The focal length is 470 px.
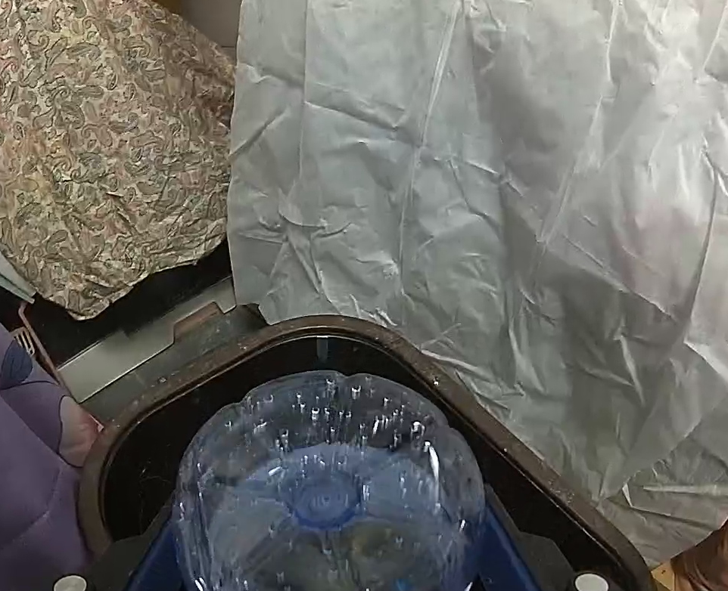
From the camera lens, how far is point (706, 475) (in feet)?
1.080

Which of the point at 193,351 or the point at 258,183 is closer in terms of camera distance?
the point at 258,183

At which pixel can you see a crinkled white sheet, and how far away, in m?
(572, 167), 0.344 m

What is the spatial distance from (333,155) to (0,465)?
1.558ft

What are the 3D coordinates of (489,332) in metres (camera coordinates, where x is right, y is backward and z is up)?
(0.137, -0.497, -0.037)

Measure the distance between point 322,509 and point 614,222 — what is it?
33.8 cm

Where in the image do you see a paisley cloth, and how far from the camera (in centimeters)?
(74, 138), 54.5 centimeters

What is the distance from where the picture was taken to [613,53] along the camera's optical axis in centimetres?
28.5

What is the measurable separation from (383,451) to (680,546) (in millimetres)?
510

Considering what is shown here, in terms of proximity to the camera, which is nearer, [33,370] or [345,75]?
[33,370]

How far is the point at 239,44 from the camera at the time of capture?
1.817 ft

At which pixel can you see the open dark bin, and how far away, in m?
[530,485], 0.217 m

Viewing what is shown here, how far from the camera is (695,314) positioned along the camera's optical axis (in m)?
0.288

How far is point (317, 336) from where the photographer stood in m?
0.292

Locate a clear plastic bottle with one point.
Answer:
(331, 523)

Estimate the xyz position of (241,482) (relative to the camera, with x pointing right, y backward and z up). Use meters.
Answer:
(-0.024, -0.083, -0.036)

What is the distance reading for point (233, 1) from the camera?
0.853 meters

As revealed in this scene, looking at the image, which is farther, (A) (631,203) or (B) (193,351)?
(B) (193,351)

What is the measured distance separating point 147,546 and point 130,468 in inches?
7.07

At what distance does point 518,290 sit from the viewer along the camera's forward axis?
1.452 feet

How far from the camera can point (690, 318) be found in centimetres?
29.2
